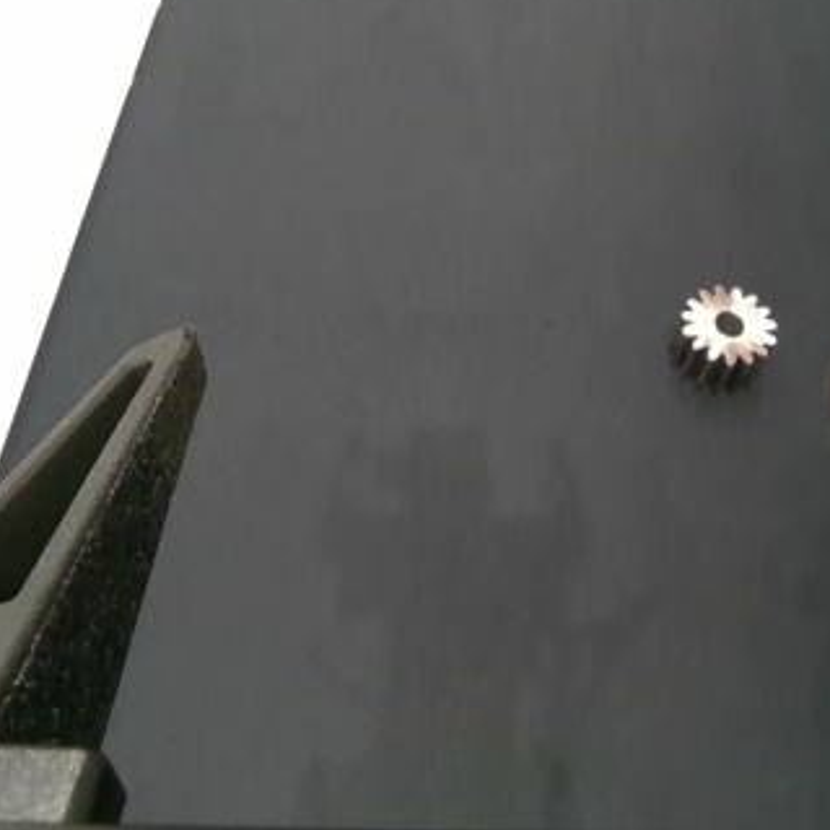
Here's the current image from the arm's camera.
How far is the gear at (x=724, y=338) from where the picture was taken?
43.7 centimetres
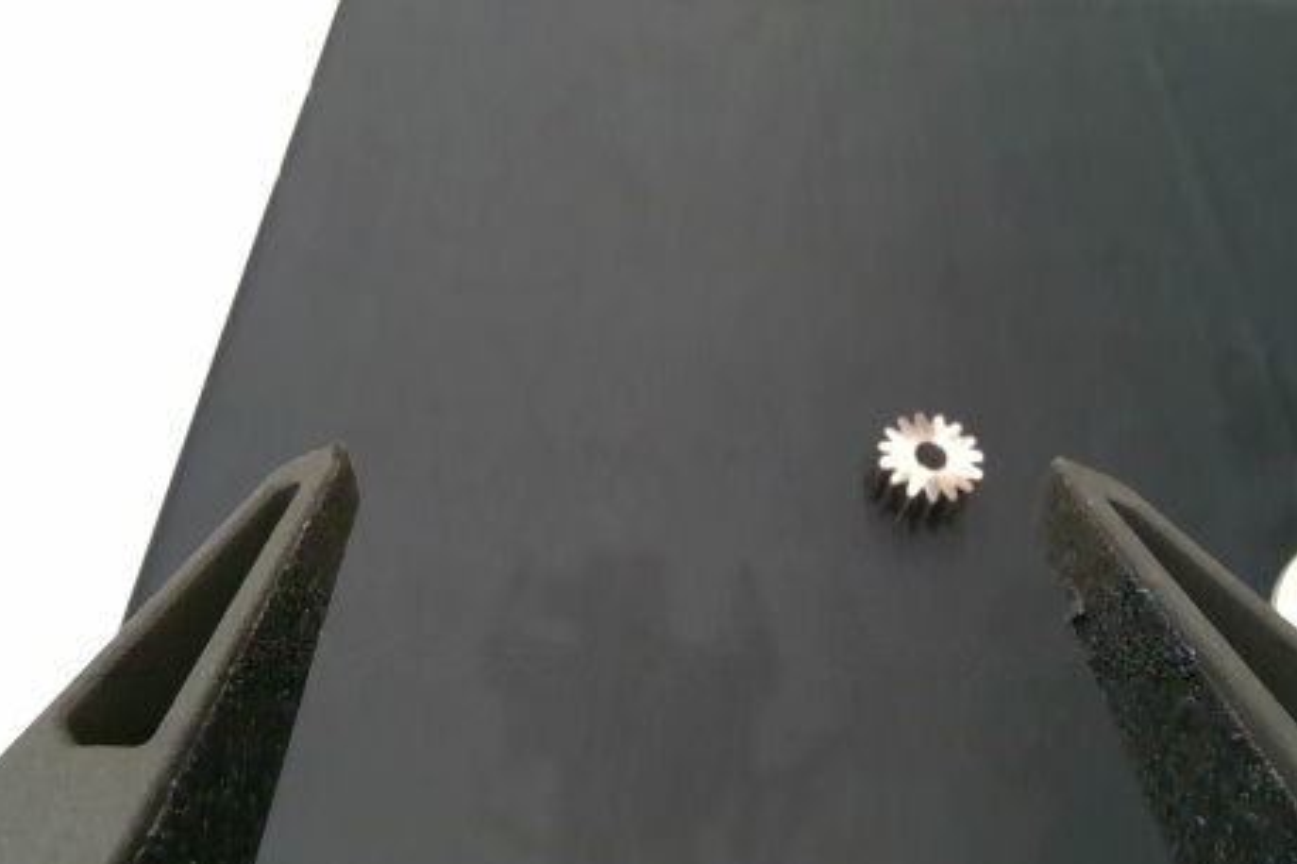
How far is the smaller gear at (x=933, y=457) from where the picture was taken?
44.8 centimetres
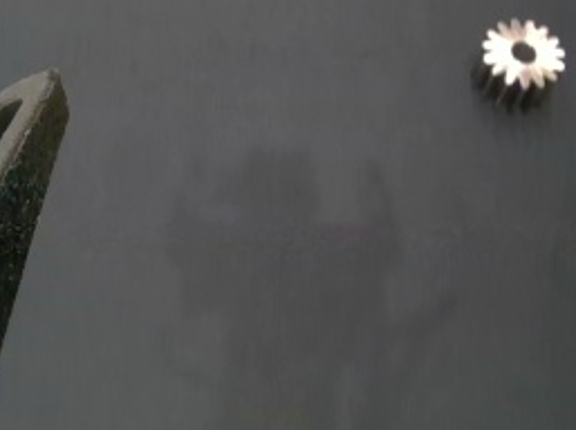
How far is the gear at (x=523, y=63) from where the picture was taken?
43.7 centimetres
